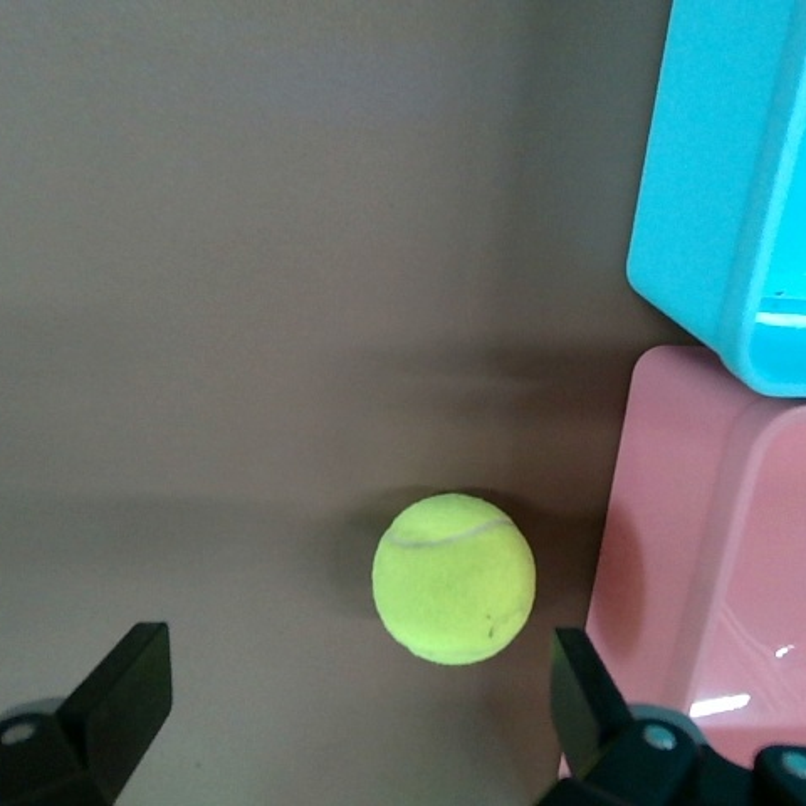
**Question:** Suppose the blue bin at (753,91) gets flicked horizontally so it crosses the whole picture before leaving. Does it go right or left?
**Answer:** left

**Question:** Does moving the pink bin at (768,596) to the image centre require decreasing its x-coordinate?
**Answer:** yes

